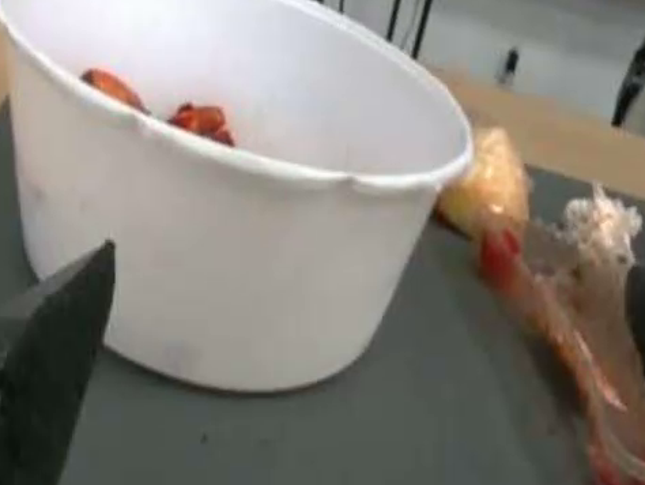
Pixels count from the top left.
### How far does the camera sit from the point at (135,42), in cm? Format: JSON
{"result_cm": 39.8}

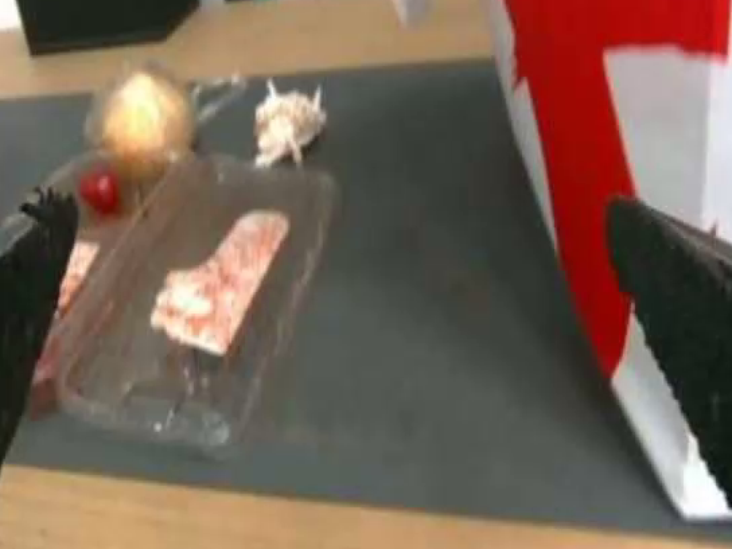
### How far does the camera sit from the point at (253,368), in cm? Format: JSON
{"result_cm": 35.7}

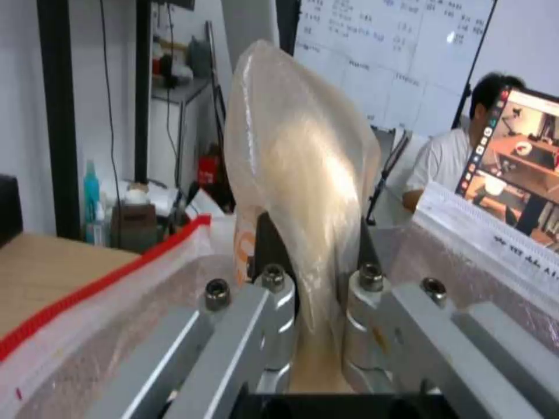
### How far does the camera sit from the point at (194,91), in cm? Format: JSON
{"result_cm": 196.6}

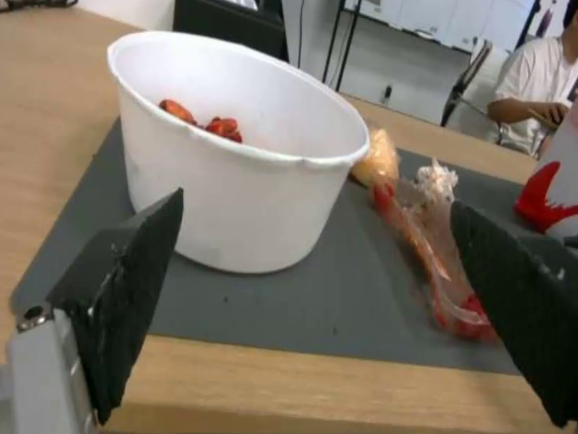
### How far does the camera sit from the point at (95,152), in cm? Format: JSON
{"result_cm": 35.3}

